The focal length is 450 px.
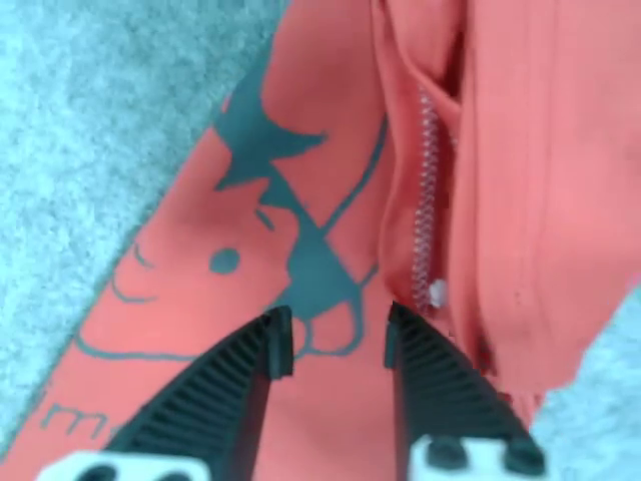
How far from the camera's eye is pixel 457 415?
0.087 meters

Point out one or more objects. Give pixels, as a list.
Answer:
- red shirt (201, 252)

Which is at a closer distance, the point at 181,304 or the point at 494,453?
the point at 494,453

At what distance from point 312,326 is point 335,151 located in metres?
0.061

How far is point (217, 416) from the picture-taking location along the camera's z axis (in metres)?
0.089

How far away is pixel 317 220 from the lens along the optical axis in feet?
0.521

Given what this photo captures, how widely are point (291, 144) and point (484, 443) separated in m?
0.104

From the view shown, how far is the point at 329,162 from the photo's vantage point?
153mm

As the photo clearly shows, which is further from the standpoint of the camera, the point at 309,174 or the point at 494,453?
the point at 309,174

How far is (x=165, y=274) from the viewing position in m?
0.171

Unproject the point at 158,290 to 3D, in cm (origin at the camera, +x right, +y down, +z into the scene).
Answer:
(-5.8, 2.0, 17.4)

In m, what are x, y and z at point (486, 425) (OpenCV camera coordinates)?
(0.032, 0.035, 0.084)

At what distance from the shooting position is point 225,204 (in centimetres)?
16.1

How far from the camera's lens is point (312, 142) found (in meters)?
0.150

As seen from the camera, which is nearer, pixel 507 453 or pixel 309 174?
pixel 507 453

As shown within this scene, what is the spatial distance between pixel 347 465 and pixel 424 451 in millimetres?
123

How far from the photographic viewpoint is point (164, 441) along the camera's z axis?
8.3 cm

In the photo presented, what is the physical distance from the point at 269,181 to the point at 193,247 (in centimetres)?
3.8
